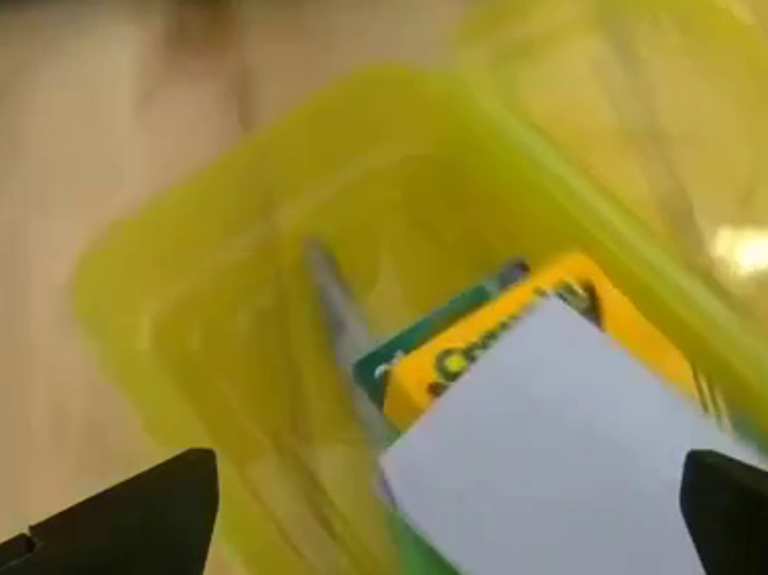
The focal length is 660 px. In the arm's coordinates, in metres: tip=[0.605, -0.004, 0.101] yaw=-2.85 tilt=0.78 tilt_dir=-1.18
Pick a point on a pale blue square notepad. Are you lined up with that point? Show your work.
Pale blue square notepad: at (565, 490)
Spot straight below the gripper: (457, 531)
Gap right in the image ≈ 0.026 m
Gap up in the image ≈ 0.010 m
Image right, in the arm's axes = (cos(yaw), sin(yaw)) = (cos(-2.85), sin(-2.85)) = (-0.958, -0.287)
Image up, in the arm's axes = (-sin(yaw), cos(yaw)) = (0.287, -0.958)
Move = gap right × image right + gap up × image up = 0.026 × (-0.958, -0.287) + 0.010 × (0.287, -0.958) = (-0.022, -0.017) m
New position = tip + move = (0.605, -0.004) + (-0.022, -0.017) = (0.583, -0.021) m
Length of the move = √((-0.022)² + (-0.017)²) = 0.028 m
Lined up (within 0.02 m)? 0.028 ≥ 0.02, so no
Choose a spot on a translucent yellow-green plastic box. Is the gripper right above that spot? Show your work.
Translucent yellow-green plastic box: at (218, 297)
Spot straight below the gripper: (457, 531)
Gap right in the image ≈ -0.081 m
Gap up in the image ≈ 0.088 m
Image right, in the arm's axes = (cos(yaw), sin(yaw)) = (cos(-2.85), sin(-2.85)) = (-0.958, -0.287)
Image up, in the arm's axes = (-sin(yaw), cos(yaw)) = (0.287, -0.958)
Move = gap right × image right + gap up × image up = -0.081 × (-0.958, -0.287) + 0.088 × (0.287, -0.958) = (0.103, -0.061) m
New position = tip + move = (0.605, -0.004) + (0.103, -0.061) = (0.708, -0.065) m
Length of the move = √(0.103² + (-0.061)²) = 0.120 m
Lined up (within 0.02 m)? 0.120 ≥ 0.02, so no
